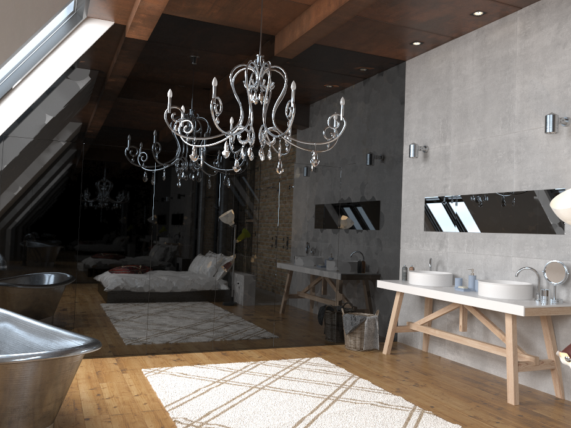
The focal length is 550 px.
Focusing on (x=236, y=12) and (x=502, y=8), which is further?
(x=236, y=12)

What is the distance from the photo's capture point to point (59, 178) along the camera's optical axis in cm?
506

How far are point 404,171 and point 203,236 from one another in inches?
100

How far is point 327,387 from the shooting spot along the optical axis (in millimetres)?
4413

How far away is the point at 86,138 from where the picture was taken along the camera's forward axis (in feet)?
16.9

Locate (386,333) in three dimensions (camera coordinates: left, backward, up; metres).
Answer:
(-1.18, -6.41, -1.40)

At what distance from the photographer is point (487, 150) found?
5253mm

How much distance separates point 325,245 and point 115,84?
108 inches

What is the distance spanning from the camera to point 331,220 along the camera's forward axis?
20.2ft

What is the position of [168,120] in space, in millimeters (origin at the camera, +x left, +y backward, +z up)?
(1160, -5453, 931)

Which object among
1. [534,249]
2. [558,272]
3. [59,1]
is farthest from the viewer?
[534,249]

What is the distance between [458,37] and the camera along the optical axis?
571 cm

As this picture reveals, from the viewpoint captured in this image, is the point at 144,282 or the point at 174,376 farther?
the point at 144,282

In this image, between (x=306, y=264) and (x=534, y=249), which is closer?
(x=534, y=249)

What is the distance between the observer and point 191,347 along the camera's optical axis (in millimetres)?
5509

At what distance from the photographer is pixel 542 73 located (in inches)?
184

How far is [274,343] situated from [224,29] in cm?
334

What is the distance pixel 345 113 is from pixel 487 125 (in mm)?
1625

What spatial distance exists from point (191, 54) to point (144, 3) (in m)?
1.09

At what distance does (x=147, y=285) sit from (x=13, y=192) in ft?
4.78

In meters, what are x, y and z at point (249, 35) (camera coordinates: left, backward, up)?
(0.38, -5.80, 1.89)

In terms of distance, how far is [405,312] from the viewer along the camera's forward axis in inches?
250

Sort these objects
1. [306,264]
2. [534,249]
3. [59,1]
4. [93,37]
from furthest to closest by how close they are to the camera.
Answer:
[306,264]
[93,37]
[534,249]
[59,1]
